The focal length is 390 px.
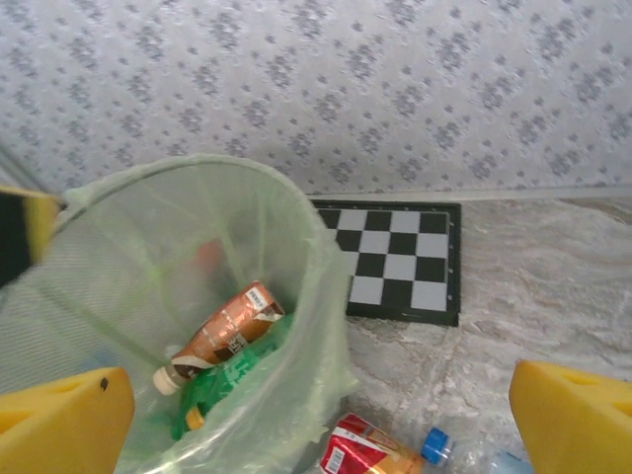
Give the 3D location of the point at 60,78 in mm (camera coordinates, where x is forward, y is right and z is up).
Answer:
(608, -409, 253)

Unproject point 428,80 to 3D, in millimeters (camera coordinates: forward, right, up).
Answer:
(519, 150, 212)

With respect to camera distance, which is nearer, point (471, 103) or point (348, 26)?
point (348, 26)

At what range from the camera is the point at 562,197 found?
593mm

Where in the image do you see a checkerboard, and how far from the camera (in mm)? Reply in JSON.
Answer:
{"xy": [395, 259], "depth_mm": 532}

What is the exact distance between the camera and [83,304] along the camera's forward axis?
1.186 feet

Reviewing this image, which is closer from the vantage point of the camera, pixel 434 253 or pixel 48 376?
pixel 48 376

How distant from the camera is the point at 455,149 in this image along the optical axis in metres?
0.598

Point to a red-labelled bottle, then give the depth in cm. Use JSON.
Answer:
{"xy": [357, 456], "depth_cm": 37.5}

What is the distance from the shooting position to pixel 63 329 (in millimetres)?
339

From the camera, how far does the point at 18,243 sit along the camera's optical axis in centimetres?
18.2

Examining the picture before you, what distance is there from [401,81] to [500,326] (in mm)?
349

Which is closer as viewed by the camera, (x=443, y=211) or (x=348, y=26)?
(x=348, y=26)

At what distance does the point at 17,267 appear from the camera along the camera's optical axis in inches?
7.24

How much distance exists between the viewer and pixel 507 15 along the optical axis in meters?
0.441

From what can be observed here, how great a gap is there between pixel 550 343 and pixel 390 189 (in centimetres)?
34.5

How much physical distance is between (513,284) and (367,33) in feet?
1.247

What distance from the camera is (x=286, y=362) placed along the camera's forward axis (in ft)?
0.701

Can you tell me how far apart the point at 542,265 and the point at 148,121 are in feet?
2.141
